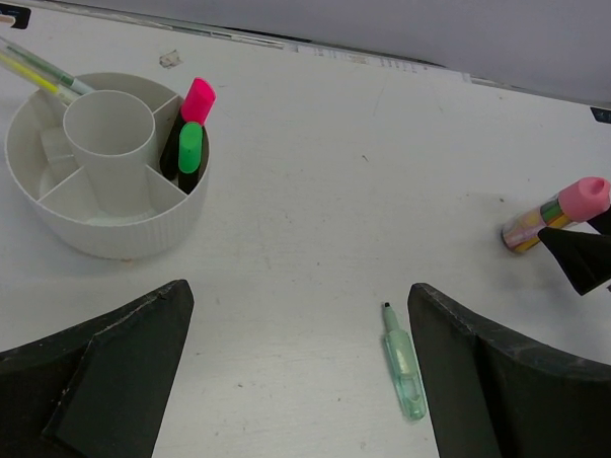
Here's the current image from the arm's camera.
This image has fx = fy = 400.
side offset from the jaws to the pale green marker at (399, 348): 9.2 centimeters to the right
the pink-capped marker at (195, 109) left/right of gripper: Left
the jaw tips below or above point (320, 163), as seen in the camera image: Below
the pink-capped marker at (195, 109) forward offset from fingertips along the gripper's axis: 20.6 centimeters
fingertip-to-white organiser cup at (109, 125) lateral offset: 16.0 centimeters to the left
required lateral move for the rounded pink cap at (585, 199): Right
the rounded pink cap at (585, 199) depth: 41.1 centimeters
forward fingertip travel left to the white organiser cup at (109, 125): 19.4 centimeters
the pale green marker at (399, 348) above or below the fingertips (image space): Below
